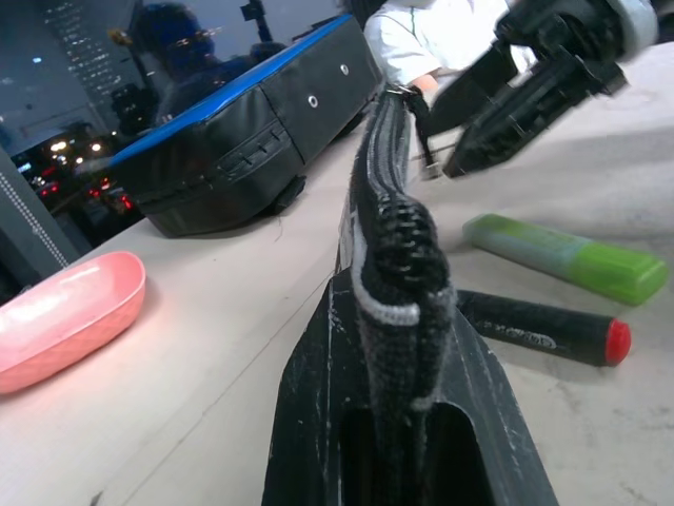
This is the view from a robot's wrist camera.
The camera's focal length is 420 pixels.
Guess how far the spot at x=299, y=65 is from the lens.
Answer:
44.7 centimeters.
Guess how far the spot at x=143, y=371 is from the lens.
Answer:
27.9 centimeters.
Guess how far the spot at x=46, y=296 is from the lens.
Answer:
36.9 centimeters.
Guess how far the spot at x=466, y=81 is from the lens.
Answer:
25.6 centimeters.
Guess how far the spot at x=618, y=241 is from the lens.
Answer:
22.5 centimeters.
Guess how far the spot at x=443, y=168 is from the lens.
Answer:
23.4 centimeters.
Guess how far the spot at x=618, y=462 is from the lens.
Answer:
13.5 centimeters.
